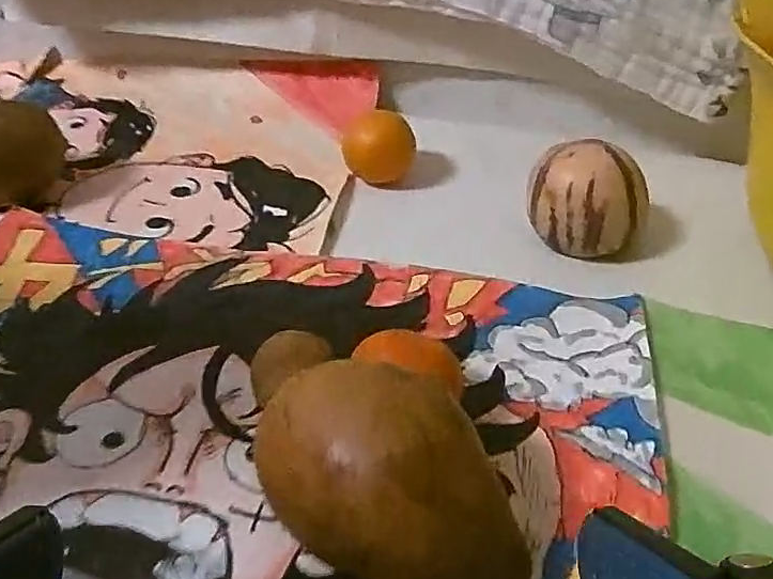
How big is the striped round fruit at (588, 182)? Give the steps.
Real size ≈ 4.7 cm
Opposite edges: (588, 140), (588, 259)
Size in pixels = 259 - 140 = 119 px
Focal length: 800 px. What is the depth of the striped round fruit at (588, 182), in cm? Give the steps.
Distance from the camera = focal length * real size / size in pixels = 800 * 4.7 / 119 = 31.6 cm
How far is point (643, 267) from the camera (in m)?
0.311
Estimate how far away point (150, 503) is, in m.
0.218
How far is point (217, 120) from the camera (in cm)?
41.3
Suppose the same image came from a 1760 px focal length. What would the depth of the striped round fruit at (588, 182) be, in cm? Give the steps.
Distance from the camera = focal length * real size / size in pixels = 1760 * 4.7 / 119 = 69.5 cm
